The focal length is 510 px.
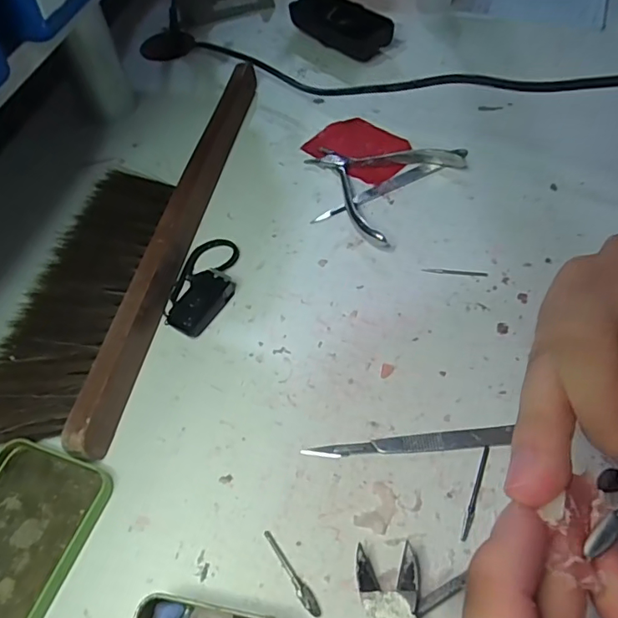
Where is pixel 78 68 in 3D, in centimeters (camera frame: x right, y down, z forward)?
(-19.8, -20.7, 43.6)

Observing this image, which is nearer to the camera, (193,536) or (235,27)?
(193,536)

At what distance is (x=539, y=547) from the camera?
0.129 metres

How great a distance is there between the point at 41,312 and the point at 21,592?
0.517ft

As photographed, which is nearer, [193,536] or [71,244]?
[193,536]

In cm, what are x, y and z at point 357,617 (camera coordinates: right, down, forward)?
(2.2, 14.0, 23.0)

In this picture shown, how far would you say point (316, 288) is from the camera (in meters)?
0.340

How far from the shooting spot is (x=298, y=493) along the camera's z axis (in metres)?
0.264

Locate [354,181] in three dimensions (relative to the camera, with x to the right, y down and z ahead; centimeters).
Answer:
(3.6, -10.0, 39.7)

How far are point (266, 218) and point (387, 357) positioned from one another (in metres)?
0.148

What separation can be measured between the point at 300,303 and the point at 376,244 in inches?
2.79

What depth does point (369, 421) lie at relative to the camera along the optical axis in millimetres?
283

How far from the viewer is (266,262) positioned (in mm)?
359

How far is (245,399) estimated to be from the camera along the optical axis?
298 millimetres

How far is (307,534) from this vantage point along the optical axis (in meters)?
0.253

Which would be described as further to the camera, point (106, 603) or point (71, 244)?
point (71, 244)

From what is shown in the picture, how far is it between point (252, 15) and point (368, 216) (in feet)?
1.148

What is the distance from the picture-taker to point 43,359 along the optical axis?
300 mm

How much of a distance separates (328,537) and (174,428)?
0.348 ft

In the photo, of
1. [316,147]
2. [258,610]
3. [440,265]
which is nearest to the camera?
[258,610]

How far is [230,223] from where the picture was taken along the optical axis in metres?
0.381

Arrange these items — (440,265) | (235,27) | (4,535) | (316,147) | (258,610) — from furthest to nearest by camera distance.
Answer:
(235,27) → (316,147) → (440,265) → (4,535) → (258,610)
